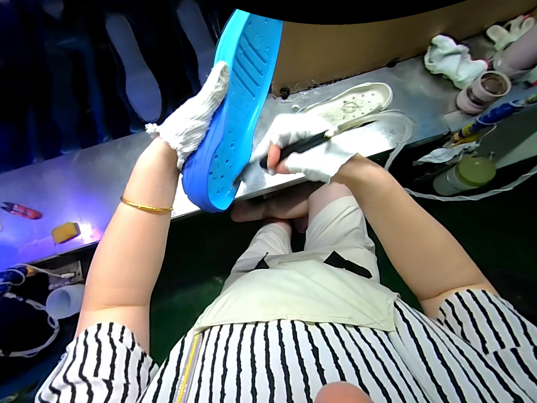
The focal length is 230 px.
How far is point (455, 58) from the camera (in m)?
0.517
